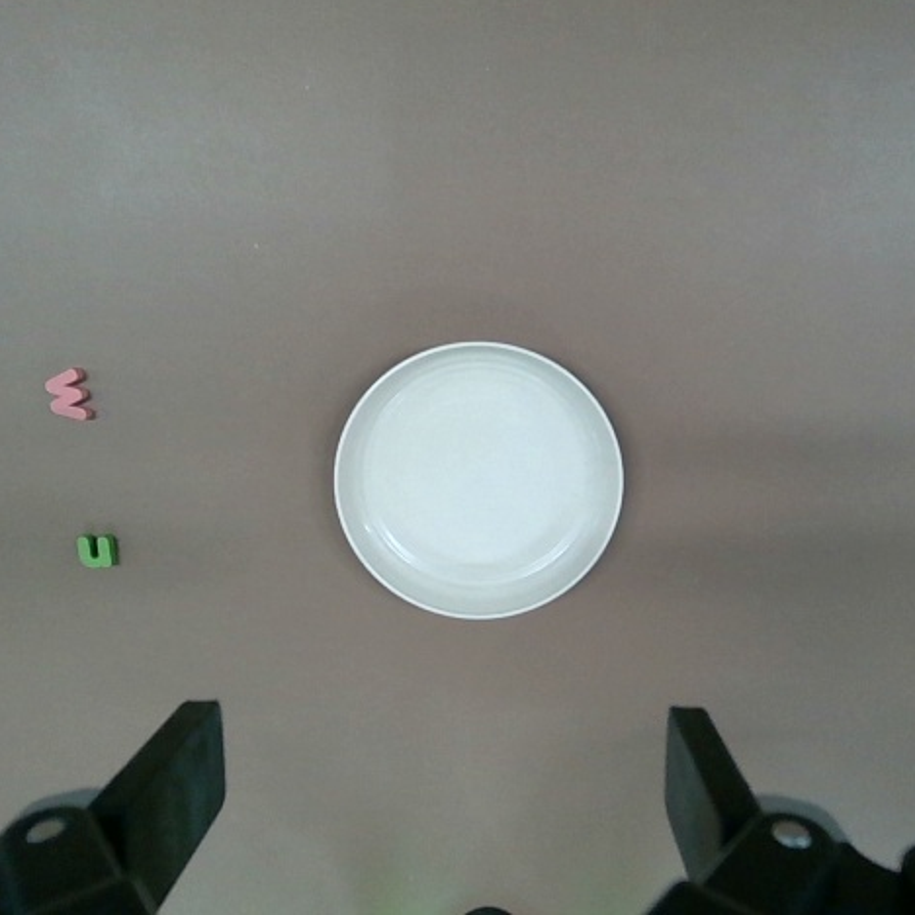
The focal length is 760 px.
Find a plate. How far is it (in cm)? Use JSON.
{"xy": [478, 456], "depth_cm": 53.4}
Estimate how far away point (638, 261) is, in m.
0.508
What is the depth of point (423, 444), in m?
0.532
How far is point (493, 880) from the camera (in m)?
0.629
